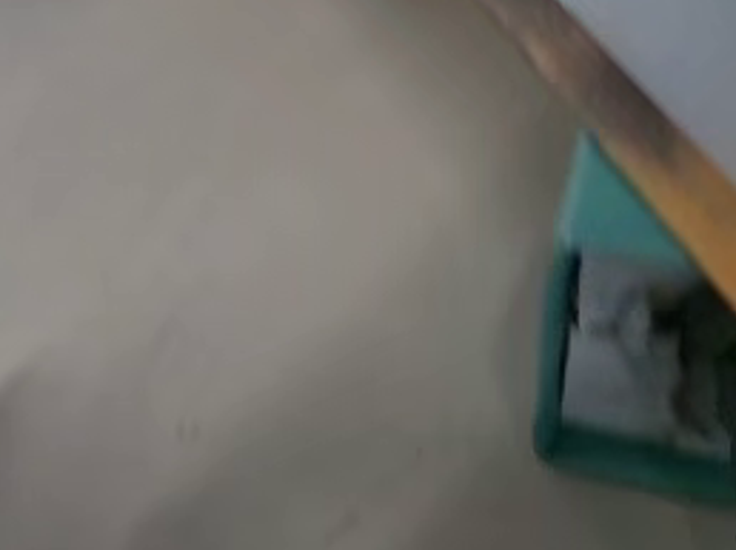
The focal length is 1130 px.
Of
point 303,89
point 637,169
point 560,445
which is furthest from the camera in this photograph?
point 303,89

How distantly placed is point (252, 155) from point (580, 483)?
5.6cm

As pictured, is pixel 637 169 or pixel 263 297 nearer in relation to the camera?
pixel 637 169

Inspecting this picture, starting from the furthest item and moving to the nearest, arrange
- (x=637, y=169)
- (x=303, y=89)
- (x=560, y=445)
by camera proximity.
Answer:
1. (x=303, y=89)
2. (x=560, y=445)
3. (x=637, y=169)

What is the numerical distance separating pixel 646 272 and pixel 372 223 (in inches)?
1.41

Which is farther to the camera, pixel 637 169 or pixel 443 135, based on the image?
pixel 443 135

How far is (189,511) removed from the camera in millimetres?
109

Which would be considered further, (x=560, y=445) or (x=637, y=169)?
(x=560, y=445)

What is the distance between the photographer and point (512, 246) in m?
0.128

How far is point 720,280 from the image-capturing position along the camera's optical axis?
3.10 inches

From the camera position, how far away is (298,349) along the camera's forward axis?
121 millimetres

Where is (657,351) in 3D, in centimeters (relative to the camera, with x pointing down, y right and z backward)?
(0.7, 2.6, -10.6)

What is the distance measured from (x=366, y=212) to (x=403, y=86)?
21 mm

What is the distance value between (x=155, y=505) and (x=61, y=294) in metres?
0.030

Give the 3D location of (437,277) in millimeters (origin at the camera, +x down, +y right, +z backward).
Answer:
(0, 7, -126)

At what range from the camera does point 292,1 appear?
15.5 cm

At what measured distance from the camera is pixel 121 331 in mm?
123

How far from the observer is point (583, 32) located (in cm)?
9.4

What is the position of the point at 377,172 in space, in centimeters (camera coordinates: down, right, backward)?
(-1.2, 0.1, -13.5)

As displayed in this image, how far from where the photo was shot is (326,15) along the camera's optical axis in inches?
6.01

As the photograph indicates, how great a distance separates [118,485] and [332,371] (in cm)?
2.5

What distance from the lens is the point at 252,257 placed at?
0.129 metres
